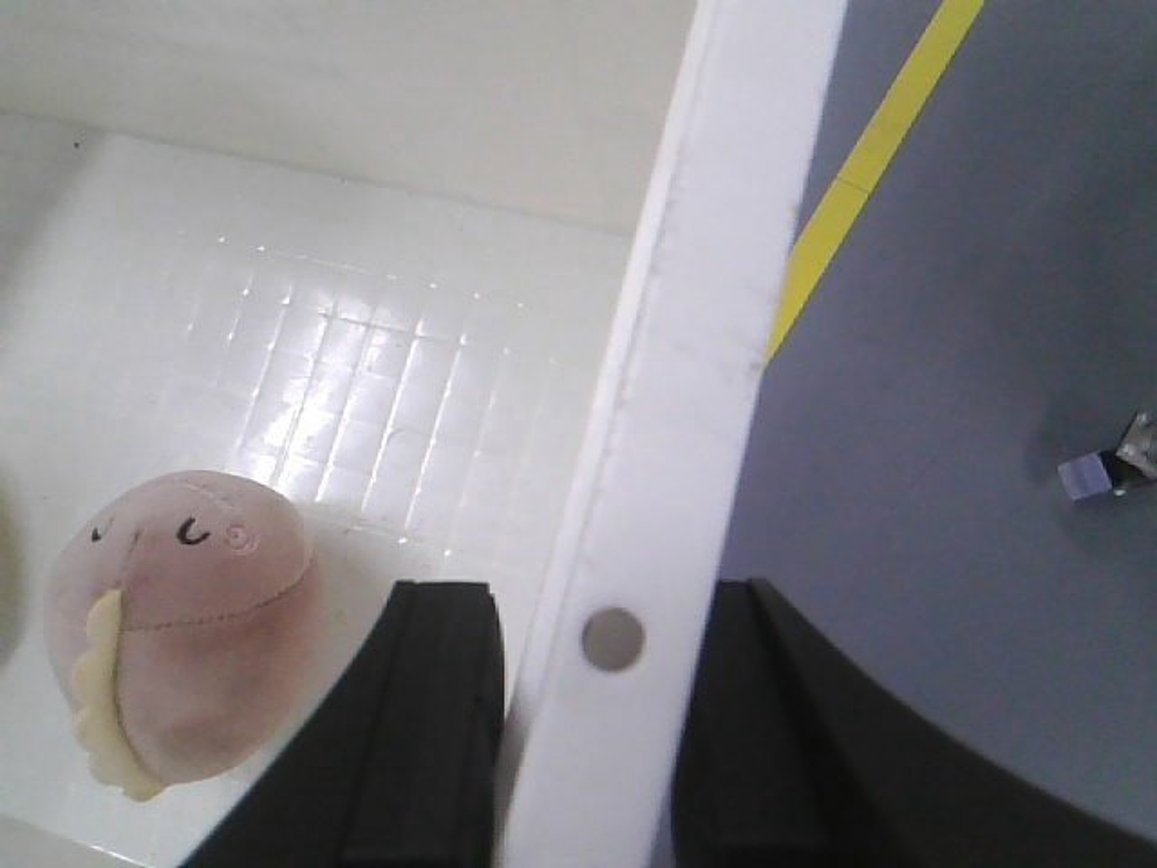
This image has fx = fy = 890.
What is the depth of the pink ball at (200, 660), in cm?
25.9
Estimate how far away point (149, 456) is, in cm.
34.1
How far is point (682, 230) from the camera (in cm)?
10.0
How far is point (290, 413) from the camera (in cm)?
32.8
